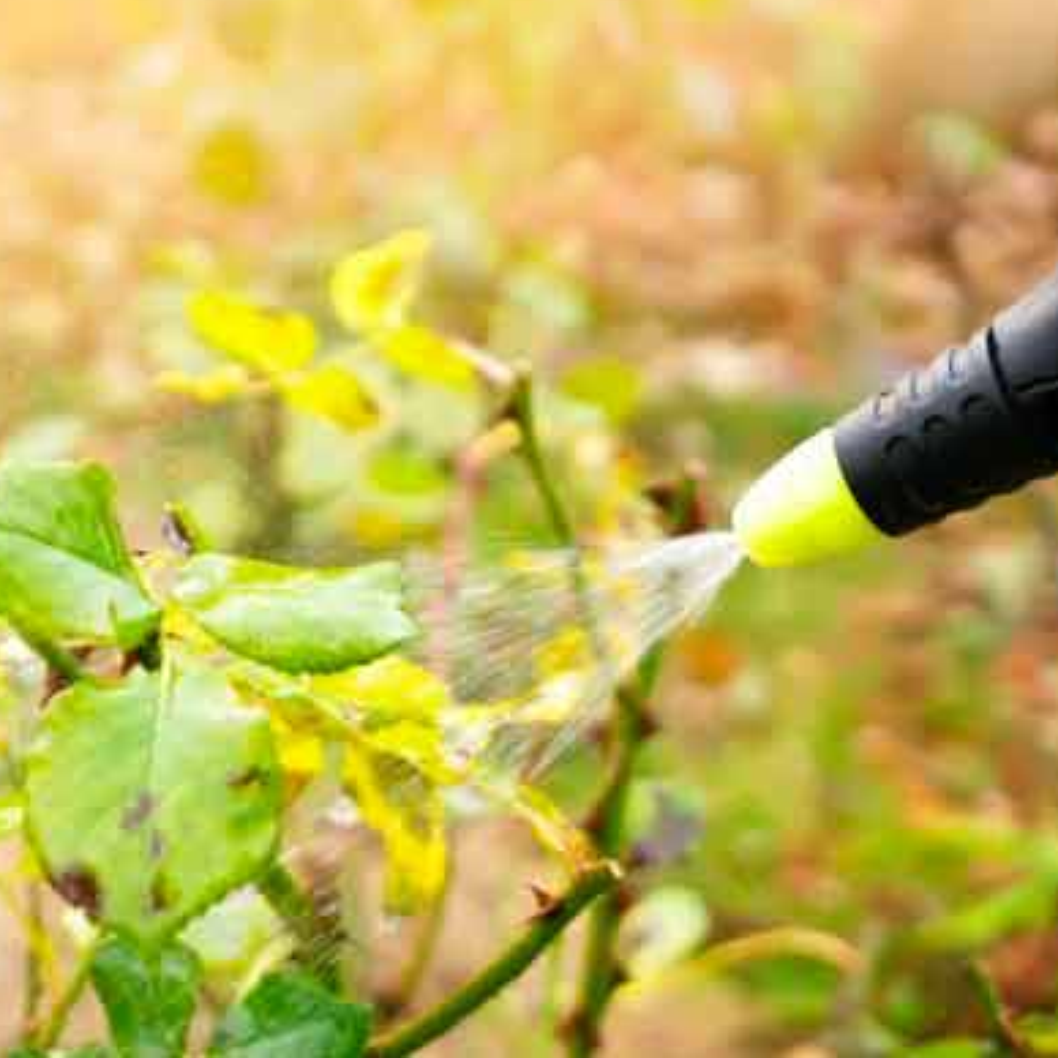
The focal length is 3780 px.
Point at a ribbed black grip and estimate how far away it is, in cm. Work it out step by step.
Pixel: (939, 443)
Opposite edges: (846, 481), (1015, 413)
Size in the image = sqrt((1015 - 846)^2 + (481 - 413)^2) = 182 px
Actual size: about 3.2 cm
Depth = focal length * actual size / size in the image = 3780 * 3.2 / 182 = 66.5 cm
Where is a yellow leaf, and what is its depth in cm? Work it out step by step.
Pixel: (402, 824)
Opposite edges: (374, 751), (429, 903)
Size in the image = sqrt((429 - 374)^2 + (903 - 751)^2) = 162 px
Actual size: about 2.9 cm
Depth = focal length * actual size / size in the image = 3780 * 2.9 / 162 = 67.7 cm
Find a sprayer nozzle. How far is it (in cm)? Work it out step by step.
Pixel: (803, 511)
Opposite edges: (740, 543), (846, 486)
Size in the image = sqrt((846 - 740)^2 + (543 - 486)^2) = 120 px
Actual size: about 2.2 cm
Depth = focal length * actual size / size in the image = 3780 * 2.2 / 120 = 69.3 cm
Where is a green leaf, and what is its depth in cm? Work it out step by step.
Pixel: (151, 797)
Opposite edges: (94, 917), (214, 672)
Size in the image = sqrt((214 - 94)^2 + (917 - 672)^2) = 273 px
Actual size: about 4.1 cm
Depth = focal length * actual size / size in the image = 3780 * 4.1 / 273 = 56.8 cm
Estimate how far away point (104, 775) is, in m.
0.57
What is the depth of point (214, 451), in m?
1.00
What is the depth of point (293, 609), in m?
0.58
